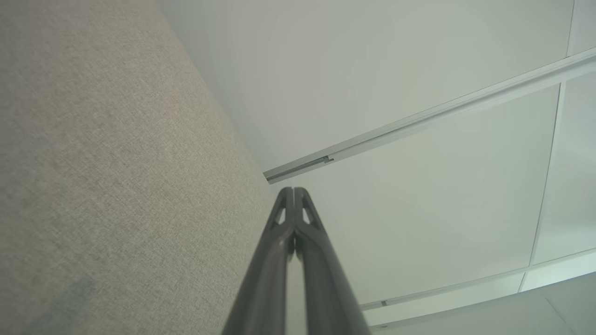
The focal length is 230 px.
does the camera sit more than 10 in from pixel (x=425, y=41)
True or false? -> true
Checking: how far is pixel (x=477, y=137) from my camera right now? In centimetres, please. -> 81.4 cm.
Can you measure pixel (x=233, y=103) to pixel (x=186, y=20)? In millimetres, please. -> Around 249 mm.
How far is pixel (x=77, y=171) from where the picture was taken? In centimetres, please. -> About 15.0 cm from the camera.
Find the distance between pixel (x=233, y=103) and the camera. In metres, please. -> It's roughly 0.724 m from the lens.
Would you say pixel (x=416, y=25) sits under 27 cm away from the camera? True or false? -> false
